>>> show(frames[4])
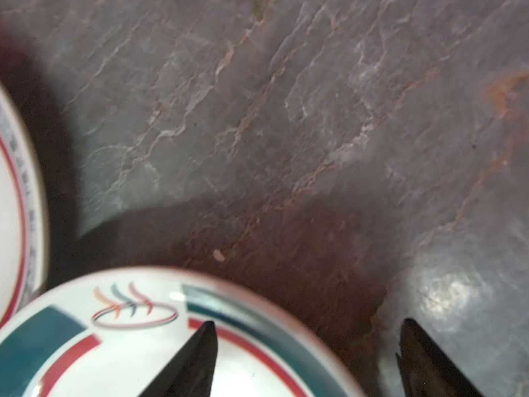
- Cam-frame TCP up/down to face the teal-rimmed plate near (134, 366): down
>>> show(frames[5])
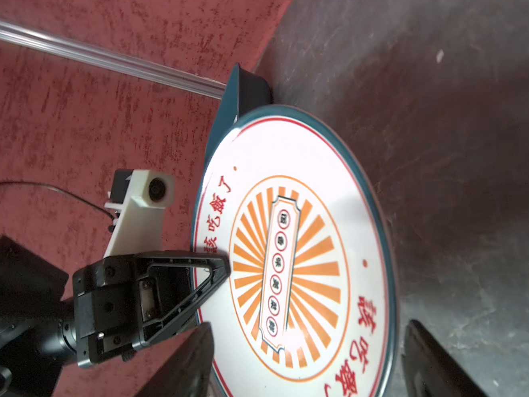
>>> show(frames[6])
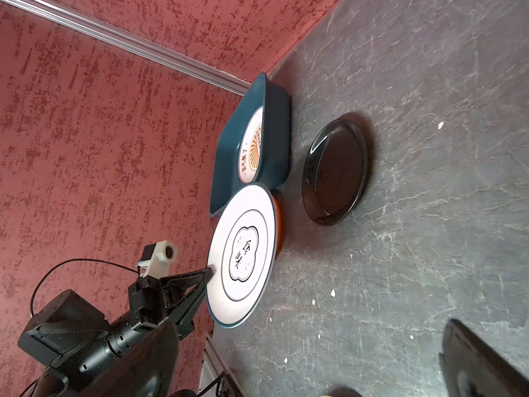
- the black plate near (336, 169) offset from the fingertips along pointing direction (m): 0.314
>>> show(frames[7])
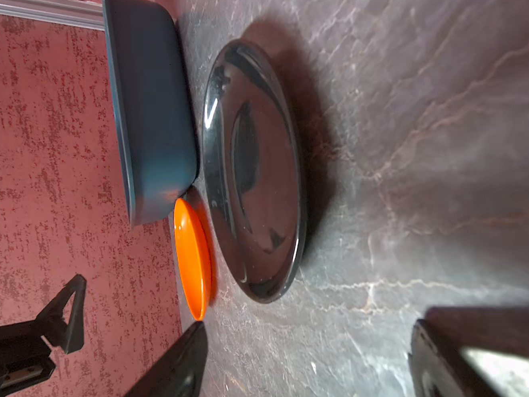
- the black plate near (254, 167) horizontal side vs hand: left
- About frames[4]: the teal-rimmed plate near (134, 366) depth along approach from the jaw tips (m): 0.010
